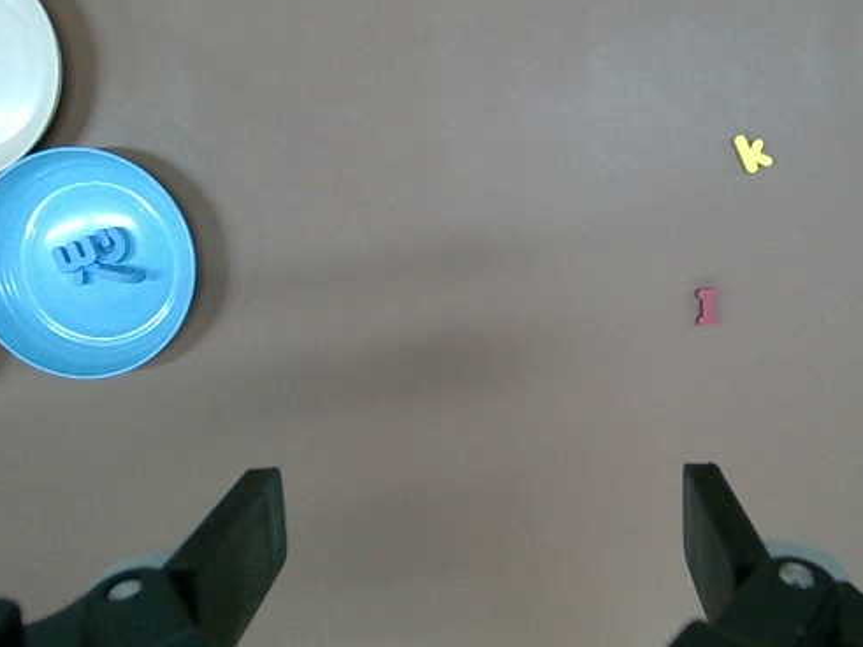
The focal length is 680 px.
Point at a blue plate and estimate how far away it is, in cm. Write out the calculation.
Location: (78, 250)
Edges: (79, 148), (79, 377)
Apparent size = 377 − 148 = 229 px
True size ≈ 19.7 cm
Depth = focal length × true size ÷ apparent size = 680 × 19.7 ÷ 229 = 58.5 cm
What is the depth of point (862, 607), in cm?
10.3
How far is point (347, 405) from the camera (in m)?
0.602
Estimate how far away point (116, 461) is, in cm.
61.2
